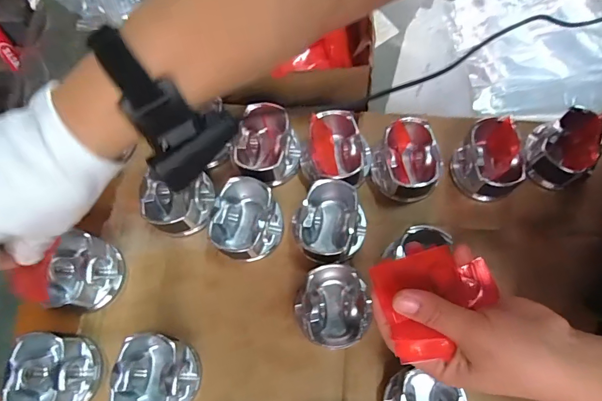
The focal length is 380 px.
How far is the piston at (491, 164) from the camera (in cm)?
37.9
